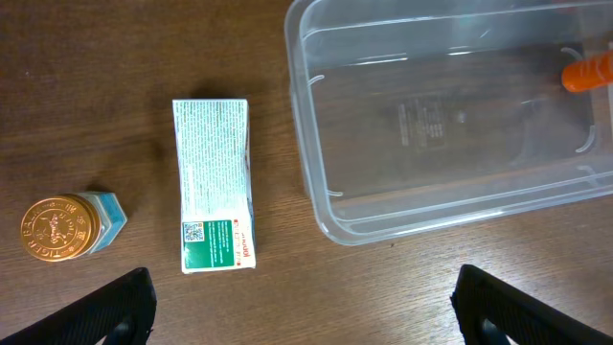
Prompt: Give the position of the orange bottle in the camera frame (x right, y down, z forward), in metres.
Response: (0.248, -0.087, 0.272)

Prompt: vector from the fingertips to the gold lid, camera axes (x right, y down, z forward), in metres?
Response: (-0.143, -0.004, 0.084)

